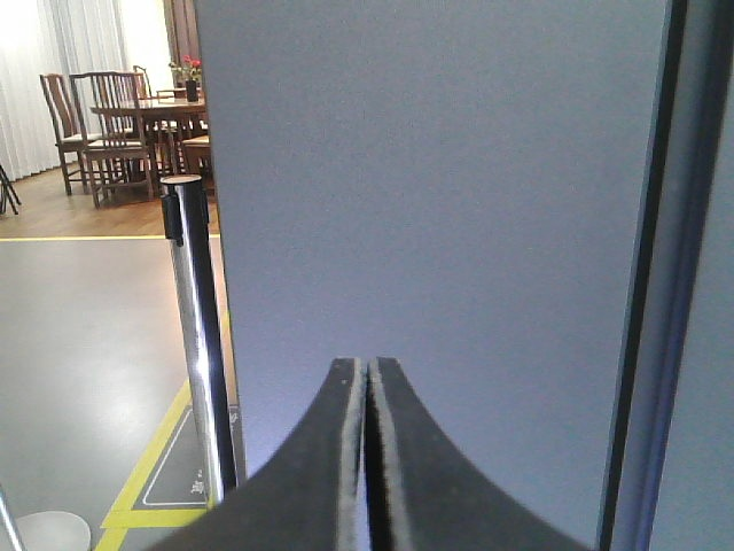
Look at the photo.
(1) Checking: how far is point [127, 335] from my camera right now, in centimeters? Leave out the unit.
Solution: 251.6
(2) Tell me the distance between the camera and point [284, 171]. Measure in centimeters. Leave out the unit.
Solution: 51.0
(3) Point [568, 113] or point [359, 421], farther from camera?
Solution: point [568, 113]
(4) does the camera sit more than 36 cm from point [592, 136]
Answer yes or no.
Solution: yes
(5) distance point [592, 136] and point [568, 113]
Measure in centimeters. Leave out the unit.
Solution: 2.9
(6) Along the viewing direction, how far away is point [328, 39], in centimeters? Leave out the unit.
Solution: 47.9
